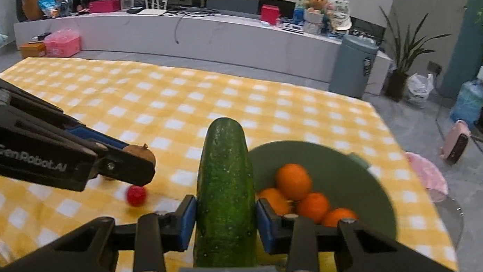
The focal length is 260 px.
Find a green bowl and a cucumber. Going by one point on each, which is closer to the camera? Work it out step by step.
Green bowl: pixel (341, 177), depth ≈ 31.7 cm
Cucumber: pixel (226, 213), depth ≈ 13.1 cm
Depths: 13.1 < 31.7
Closer: cucumber
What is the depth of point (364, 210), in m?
0.284
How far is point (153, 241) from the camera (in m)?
0.079
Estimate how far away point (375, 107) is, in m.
1.588
